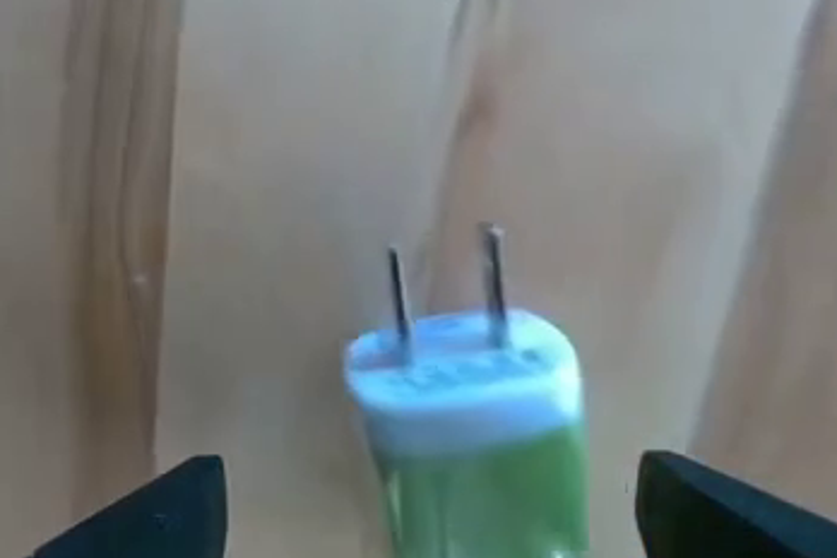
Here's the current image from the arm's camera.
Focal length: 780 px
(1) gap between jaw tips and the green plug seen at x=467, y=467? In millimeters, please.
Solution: 14 mm
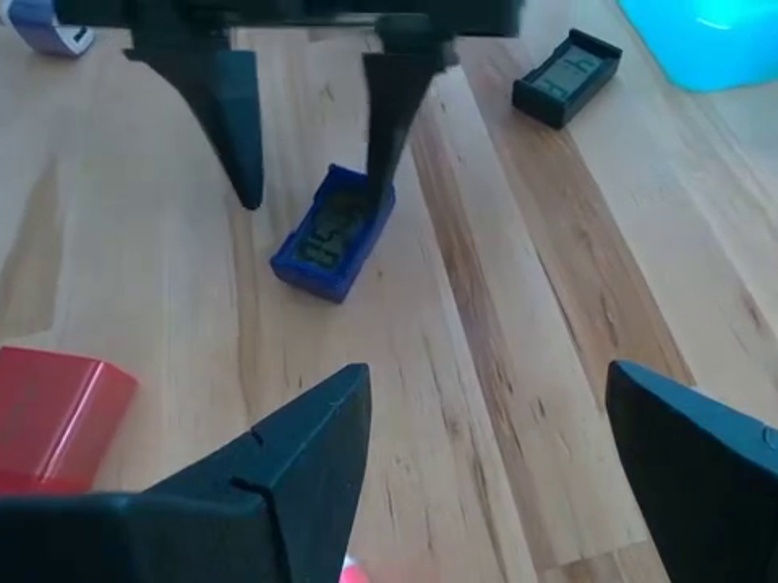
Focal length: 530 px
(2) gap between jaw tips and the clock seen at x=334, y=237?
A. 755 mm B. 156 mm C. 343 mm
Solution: B
